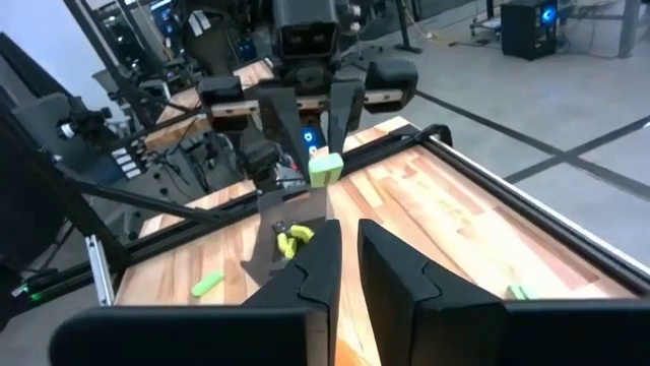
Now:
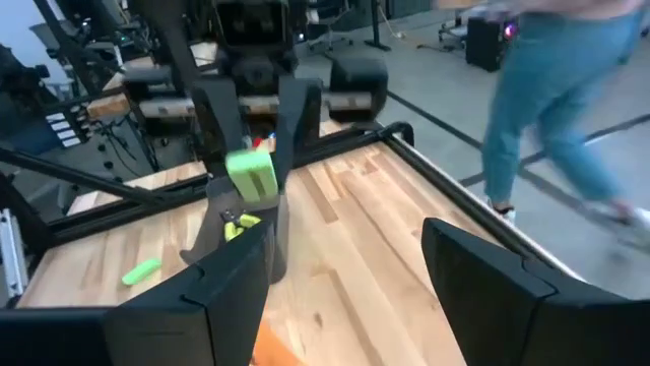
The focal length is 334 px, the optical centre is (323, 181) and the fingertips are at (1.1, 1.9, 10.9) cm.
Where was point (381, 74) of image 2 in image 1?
[412, 73]
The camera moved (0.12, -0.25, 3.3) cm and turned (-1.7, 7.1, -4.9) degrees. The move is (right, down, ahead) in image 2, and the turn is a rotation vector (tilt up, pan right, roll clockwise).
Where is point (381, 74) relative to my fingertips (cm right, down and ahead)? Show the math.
Same point in image 1: (412, 73)
Lens distortion: too large to triangulate
Depth by eye ≈ 23.6 cm
Right of the camera = (x − centre x) × depth / focal length = (381 − 323) × 23.6 / 334 = 4.1 cm
Down from the camera = (y − centre y) × depth / focal length = (74 − 181) × 23.6 / 334 = -7.6 cm
From the fingertips = (right, down, depth) − fingertips = (4.1, -7.6, 23.6) − (1.1, 1.9, 10.9) = (3.0, -9.5, 12.7) cm
If I closed now, would that point be between the fingertips? no
